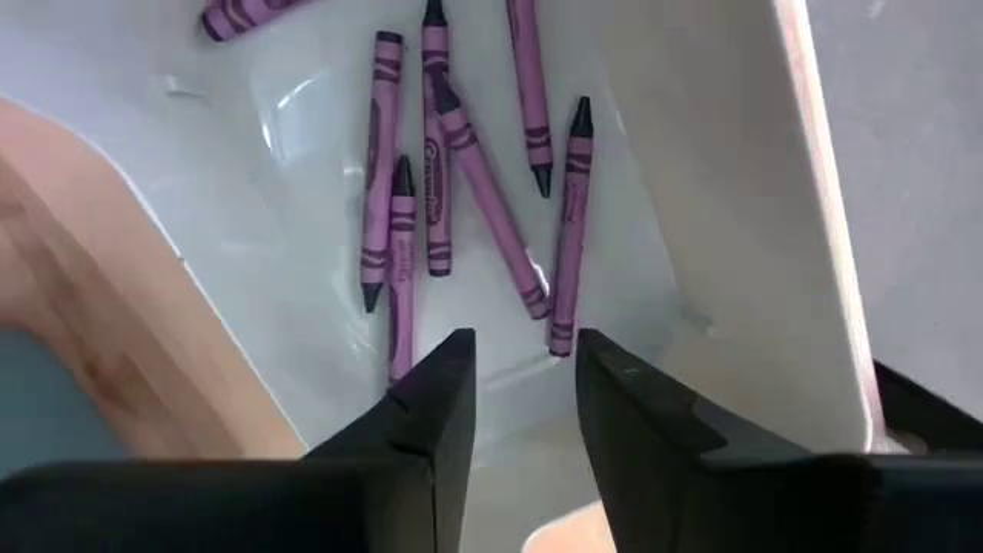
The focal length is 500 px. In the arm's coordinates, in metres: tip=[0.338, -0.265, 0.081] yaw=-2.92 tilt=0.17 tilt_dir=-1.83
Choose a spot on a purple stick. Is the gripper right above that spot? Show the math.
Purple stick: at (387, 74)
Spot straight below the gripper: (499, 280)
Error right in the picture ≈ -0.037 m
Error up in the picture ≈ 0.070 m
Picture right, in the arm's axes = (cos(yaw), sin(yaw)) = (cos(-2.92), sin(-2.92)) = (-0.976, -0.220)
Picture up, in the arm's axes = (-sin(yaw), cos(yaw)) = (0.220, -0.976)
Move = error right × picture right + error up × picture up = -0.037 × (-0.976, -0.220) + 0.070 × (0.220, -0.976) = (0.052, -0.060) m
Target = tip + move = (0.338, -0.265) + (0.052, -0.060) = (0.390, -0.325) m
Length of the move = √(0.052² + (-0.060)²) = 0.079 m
Lined up (within 0.02 m)? 0.079 ≥ 0.02, so no
